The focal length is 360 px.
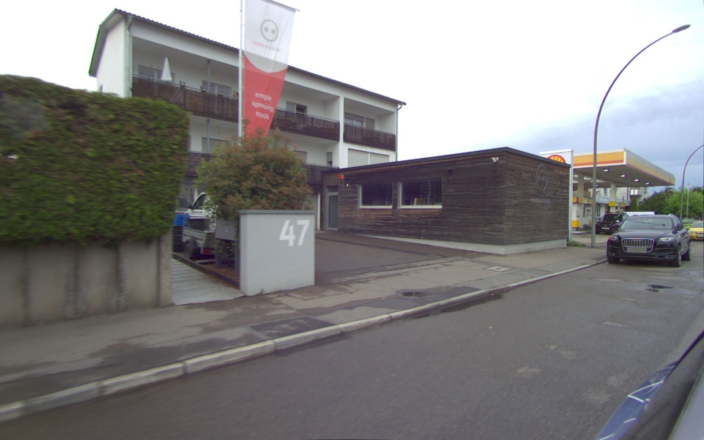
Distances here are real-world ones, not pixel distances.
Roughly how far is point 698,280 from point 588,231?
77.8 ft

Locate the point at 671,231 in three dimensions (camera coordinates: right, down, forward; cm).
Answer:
(1043, 49, 1172)

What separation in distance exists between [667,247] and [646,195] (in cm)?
7412

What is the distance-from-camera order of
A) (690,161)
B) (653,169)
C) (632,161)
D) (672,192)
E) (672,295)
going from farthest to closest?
(672,192), (690,161), (653,169), (632,161), (672,295)

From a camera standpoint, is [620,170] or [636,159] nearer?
[636,159]

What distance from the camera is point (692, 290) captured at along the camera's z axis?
7.78 m

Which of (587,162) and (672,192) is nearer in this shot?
(587,162)

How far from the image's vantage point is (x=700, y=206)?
61.5 m

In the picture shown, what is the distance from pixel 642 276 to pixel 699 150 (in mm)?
42953

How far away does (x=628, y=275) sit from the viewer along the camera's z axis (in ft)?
31.9

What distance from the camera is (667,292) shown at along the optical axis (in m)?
7.53

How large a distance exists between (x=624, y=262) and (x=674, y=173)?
34.5 m

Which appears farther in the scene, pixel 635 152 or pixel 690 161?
pixel 690 161

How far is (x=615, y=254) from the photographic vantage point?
12.9 meters

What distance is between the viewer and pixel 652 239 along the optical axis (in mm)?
11951

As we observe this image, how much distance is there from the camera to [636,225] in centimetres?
1487

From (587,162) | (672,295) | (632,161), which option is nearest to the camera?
(672,295)

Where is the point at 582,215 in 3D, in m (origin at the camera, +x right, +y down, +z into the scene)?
(19.59, -0.02, 30.33)

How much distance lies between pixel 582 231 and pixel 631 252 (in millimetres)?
20278

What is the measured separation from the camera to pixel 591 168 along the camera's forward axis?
29.4m

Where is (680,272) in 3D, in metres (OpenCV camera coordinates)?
(9.18, 1.52, 10.02)

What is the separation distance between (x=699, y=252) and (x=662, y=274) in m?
9.53

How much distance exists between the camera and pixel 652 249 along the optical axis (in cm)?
1191
